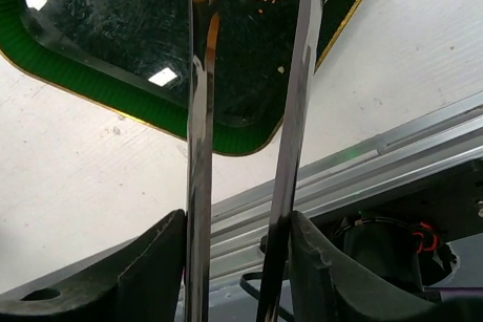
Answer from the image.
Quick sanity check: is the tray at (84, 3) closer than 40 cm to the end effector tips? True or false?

True

